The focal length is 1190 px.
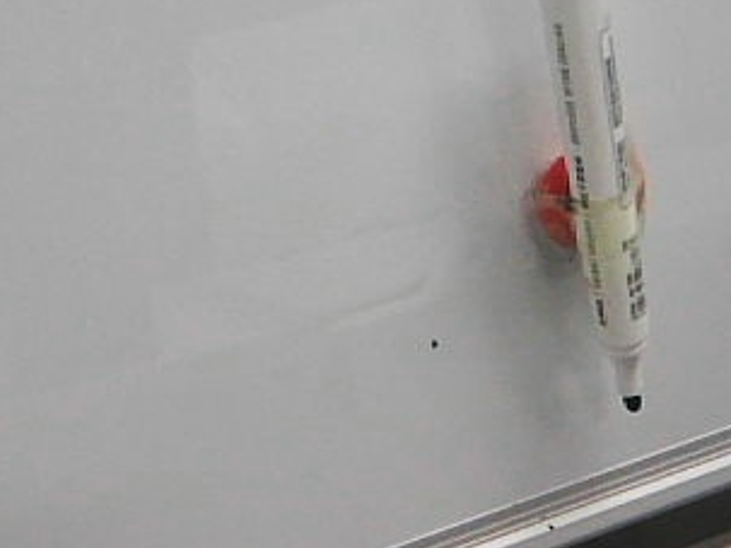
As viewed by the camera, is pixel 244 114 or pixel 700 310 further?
pixel 700 310

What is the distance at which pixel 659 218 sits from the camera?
31.1cm

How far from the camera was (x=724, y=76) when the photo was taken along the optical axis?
0.30 m

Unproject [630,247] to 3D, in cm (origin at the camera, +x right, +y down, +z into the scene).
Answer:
(6.4, -0.6, 28.2)

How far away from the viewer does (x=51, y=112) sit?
0.871 ft

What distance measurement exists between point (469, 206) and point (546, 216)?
1.9 centimetres

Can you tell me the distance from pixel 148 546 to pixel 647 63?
17.7cm

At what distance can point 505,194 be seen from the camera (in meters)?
0.30

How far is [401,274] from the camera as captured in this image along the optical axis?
0.30 meters

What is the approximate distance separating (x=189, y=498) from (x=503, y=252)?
0.337ft

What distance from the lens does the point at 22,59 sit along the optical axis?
0.26 m

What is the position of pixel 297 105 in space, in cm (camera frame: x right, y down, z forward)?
(-1.5, -3.8, 27.6)

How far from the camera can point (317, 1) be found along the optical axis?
268 mm

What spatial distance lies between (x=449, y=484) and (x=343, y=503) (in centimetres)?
3.0

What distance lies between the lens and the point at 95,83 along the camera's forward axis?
0.27 metres

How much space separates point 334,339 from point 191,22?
0.278 ft

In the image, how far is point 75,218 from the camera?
27.6cm

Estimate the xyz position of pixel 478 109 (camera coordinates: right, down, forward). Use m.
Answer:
(0.027, -0.039, 0.287)

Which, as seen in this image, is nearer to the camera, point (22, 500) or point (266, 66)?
point (266, 66)

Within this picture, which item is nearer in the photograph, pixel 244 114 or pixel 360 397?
pixel 244 114

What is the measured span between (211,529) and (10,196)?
10.2 centimetres
